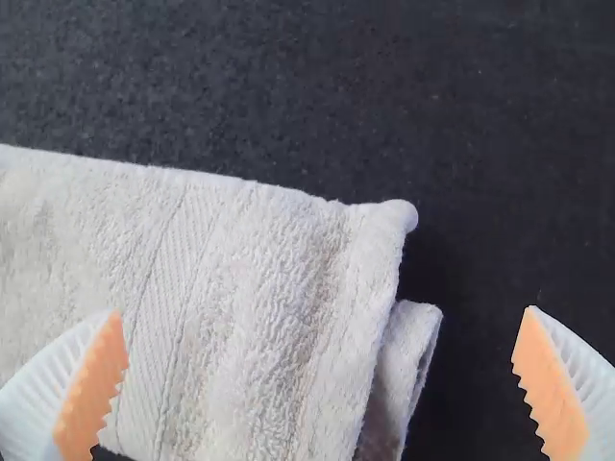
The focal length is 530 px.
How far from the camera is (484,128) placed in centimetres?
17.3

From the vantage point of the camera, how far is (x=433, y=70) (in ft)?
0.590

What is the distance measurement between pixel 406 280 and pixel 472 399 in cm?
4.6

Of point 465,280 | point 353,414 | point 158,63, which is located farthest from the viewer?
point 158,63

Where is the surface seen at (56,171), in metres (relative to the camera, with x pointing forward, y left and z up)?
(0.190, 0.105, 0.029)

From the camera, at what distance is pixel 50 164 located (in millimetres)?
192

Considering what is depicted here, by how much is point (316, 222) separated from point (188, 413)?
73 mm

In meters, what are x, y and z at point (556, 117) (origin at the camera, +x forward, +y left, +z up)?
(0.169, -0.088, 0.045)

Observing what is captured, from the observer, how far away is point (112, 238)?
17.5cm

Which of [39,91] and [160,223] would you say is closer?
[160,223]

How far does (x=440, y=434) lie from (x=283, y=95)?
0.132m

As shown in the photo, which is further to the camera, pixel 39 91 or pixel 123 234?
pixel 39 91

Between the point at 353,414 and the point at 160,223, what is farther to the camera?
the point at 160,223

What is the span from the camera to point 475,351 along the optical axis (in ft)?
0.533

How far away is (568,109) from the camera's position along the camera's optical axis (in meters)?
0.169

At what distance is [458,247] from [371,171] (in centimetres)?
3.9

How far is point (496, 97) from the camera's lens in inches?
6.86

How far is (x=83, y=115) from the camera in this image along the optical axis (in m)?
0.205

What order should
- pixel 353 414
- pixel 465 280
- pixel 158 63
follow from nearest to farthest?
pixel 353 414, pixel 465 280, pixel 158 63

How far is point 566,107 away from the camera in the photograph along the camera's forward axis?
0.169m

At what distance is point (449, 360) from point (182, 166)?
118 millimetres

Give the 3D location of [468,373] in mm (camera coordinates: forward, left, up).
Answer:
(162, -50, -43)
